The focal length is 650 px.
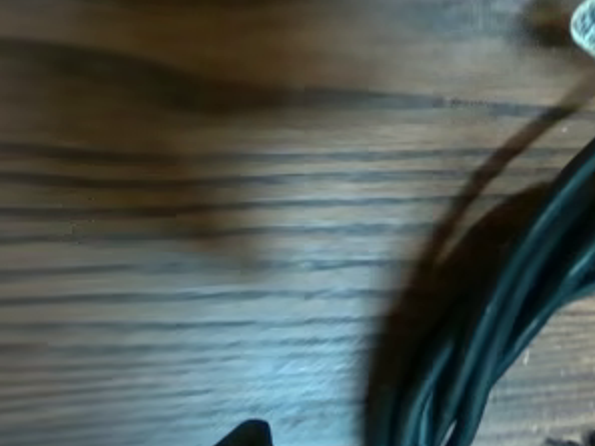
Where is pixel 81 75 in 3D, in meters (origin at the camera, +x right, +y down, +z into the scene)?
(-0.031, -0.022, 0.104)

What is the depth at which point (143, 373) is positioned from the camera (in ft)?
0.412

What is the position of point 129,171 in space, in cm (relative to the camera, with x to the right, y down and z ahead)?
(-2.6, -0.8, 11.0)

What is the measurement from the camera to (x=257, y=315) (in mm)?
121

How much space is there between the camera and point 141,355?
0.406 ft

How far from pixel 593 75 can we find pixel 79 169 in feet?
0.278

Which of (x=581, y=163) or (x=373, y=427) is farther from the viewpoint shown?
(x=373, y=427)

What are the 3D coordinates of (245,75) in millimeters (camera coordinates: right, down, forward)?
(-7, -23, 104)

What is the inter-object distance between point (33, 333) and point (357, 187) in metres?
0.061

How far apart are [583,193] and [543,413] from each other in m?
0.052

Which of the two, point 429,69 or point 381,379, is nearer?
point 429,69

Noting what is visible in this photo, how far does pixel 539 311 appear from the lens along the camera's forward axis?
0.110 m

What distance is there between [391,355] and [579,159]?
52 mm

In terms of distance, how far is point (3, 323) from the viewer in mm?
121

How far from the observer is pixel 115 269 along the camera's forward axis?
0.383ft

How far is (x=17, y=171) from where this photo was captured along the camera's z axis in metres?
0.110

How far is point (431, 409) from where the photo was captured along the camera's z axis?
11.9 centimetres

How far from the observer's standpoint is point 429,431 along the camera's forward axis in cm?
11.9

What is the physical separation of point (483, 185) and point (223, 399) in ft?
0.208
